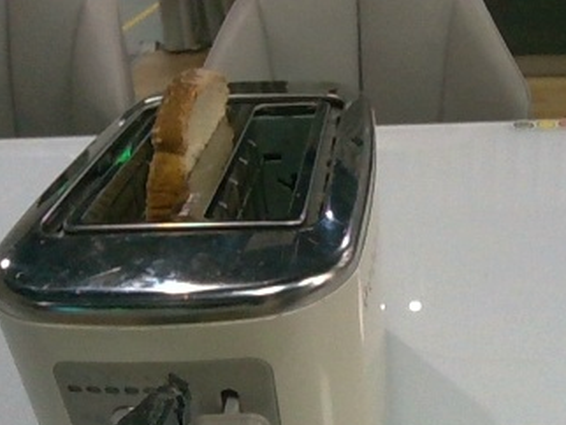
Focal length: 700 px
| required lateral move for the toaster seen at <203, 331> | left |
| forward reach from the jaw tips to the toaster seen at <203, 331> | 12 cm |
